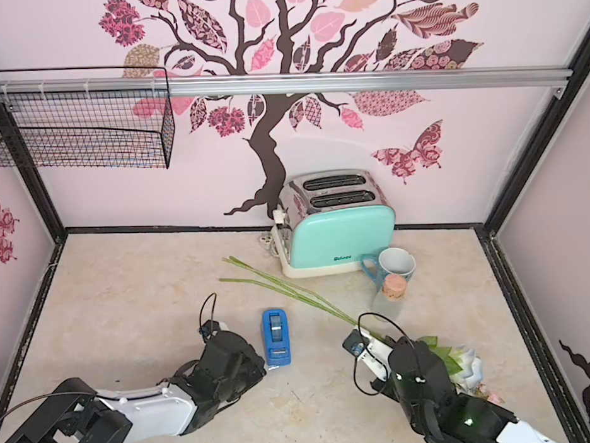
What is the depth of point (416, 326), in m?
1.039
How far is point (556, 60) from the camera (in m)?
0.953
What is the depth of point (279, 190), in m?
1.100
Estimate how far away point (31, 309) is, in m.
1.129
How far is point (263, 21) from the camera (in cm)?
87.2
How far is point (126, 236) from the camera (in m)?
1.236
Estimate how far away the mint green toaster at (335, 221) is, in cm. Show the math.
Opposite edges: (335, 169), (335, 273)
Actual span ≈ 24.5 cm
Apparent span = 273 - 169 = 104 px
Focal length ≈ 460 px
Depth = focal length · actual span / apparent span = 460 · 24.5 / 104 = 108.4 cm
